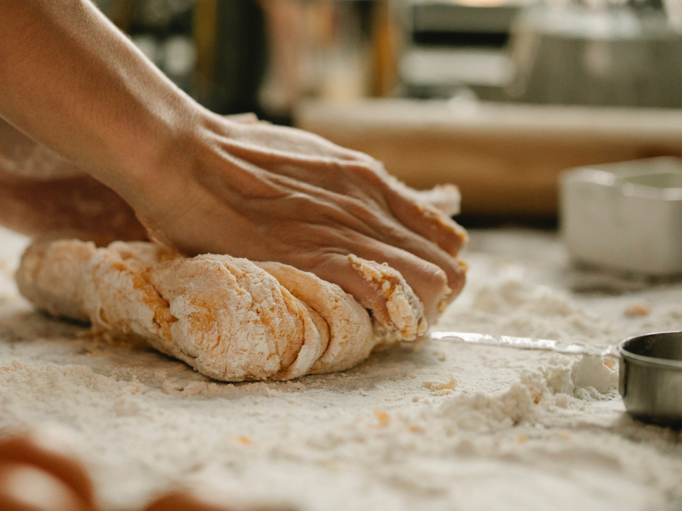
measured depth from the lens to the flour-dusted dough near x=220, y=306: 54.9 centimeters
